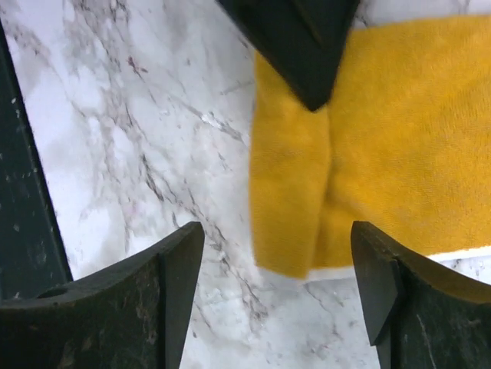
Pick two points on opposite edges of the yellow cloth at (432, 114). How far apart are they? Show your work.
Physical size ~ 13.2 cm
Opposite edges: (420, 21), (452, 251)
Apparent size = sqrt((452 - 420)**2 + (251 - 21)**2) = 232 px
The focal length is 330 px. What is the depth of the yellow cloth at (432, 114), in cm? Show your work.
Depth = focal length * physical size / apparent size = 330 * 13.2 / 232 = 18.8 cm
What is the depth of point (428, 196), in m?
0.191
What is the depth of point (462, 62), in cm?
18.4
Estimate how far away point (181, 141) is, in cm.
20.5
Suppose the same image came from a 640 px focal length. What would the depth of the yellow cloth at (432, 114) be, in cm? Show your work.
Depth = focal length * physical size / apparent size = 640 * 13.2 / 232 = 36.4 cm
